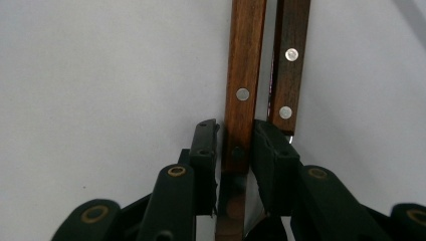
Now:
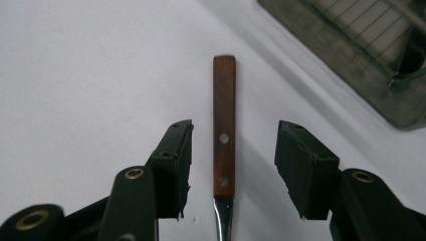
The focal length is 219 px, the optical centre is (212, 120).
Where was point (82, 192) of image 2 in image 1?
[88, 116]
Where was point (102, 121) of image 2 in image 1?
[111, 17]
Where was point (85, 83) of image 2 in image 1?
out of view
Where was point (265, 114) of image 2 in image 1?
[345, 31]
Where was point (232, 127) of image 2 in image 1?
[304, 42]
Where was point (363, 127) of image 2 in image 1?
out of view
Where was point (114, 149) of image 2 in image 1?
[130, 60]
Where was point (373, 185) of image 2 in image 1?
on the gripper
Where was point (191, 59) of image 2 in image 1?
out of view
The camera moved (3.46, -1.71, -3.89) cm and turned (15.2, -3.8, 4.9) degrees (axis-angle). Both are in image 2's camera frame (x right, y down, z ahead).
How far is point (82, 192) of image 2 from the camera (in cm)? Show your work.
Match in image 1: (88, 116)
Lens distortion: small
With the camera's turn undone = (88, 116) rotated by (-15.2, 3.8, -4.9) degrees = (105, 184)
Parallax in x = 105 - 82 = 23 px
Pixels from centre = 105 - 212 = -107 px
Depth = (focal length * move right - pixels from centre * move ahead) / parallax = (219 * 3.46 - (-107) * (-3.89)) / 23 = (757.74 - 416.23) / 23 = 341.51 / 23 = 14.8 cm
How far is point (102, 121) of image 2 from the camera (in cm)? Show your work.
Match in image 1: (111, 17)
Lens distortion: small
With the camera's turn undone = (111, 17) rotated by (-15.2, 3.8, -4.9) degrees = (130, 90)
Parallax in y = 90 - 121 = -31 px
Pixels from centre = 90 - 120 = -30 px
Depth = (focal length * move down - pixels from centre * move ahead) / parallax = (219 * (-1.71) - (-30) * (-3.89)) / (-31) = (-374.49 - 116.7) / (-31) = -491.19 / (-31) = 15.8 cm
